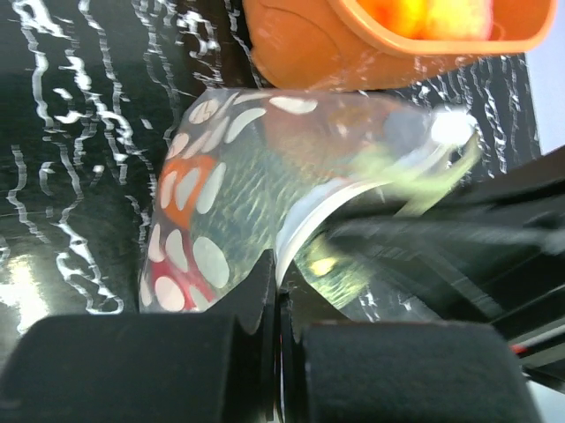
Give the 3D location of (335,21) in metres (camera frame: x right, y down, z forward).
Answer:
(0.036, -0.132, 0.233)

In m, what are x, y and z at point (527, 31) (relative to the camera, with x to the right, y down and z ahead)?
(0.228, -0.172, 0.318)

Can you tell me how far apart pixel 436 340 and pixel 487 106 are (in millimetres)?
626

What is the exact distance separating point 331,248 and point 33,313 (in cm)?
26.7

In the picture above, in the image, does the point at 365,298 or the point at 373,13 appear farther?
the point at 365,298

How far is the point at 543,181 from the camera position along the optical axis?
5.34 inches

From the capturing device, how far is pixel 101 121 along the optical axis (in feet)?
0.990

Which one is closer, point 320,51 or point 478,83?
point 320,51

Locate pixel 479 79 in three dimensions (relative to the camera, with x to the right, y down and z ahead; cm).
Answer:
(30.8, -21.3, 53.6)

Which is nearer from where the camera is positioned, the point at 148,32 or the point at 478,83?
the point at 148,32

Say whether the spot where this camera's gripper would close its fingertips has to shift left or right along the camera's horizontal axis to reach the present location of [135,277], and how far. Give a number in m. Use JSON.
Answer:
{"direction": "left", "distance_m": 0.133}

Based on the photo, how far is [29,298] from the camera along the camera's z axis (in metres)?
0.277

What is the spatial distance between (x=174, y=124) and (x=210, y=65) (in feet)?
0.241

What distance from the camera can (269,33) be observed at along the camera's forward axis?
0.306 m

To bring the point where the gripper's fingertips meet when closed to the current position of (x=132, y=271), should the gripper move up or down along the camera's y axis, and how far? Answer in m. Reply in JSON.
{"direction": "down", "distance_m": 0.033}

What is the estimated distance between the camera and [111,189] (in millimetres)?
305

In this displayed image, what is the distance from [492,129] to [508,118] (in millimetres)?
49

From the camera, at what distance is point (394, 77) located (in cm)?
34.9

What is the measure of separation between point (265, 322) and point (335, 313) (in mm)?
17

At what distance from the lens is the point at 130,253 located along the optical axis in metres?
0.311

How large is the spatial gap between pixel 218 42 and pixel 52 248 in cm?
24.9

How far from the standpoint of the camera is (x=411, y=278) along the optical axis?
0.153 metres

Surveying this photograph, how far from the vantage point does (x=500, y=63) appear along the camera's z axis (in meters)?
0.560

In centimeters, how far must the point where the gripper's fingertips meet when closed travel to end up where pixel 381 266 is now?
4.5

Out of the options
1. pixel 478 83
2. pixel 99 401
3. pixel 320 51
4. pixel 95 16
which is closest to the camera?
pixel 99 401

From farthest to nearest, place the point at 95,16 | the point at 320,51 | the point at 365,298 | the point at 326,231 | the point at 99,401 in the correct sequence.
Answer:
the point at 365,298 > the point at 95,16 > the point at 320,51 > the point at 326,231 > the point at 99,401

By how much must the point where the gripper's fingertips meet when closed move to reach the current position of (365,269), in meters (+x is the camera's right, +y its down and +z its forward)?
(0.039, 0.005, 0.007)
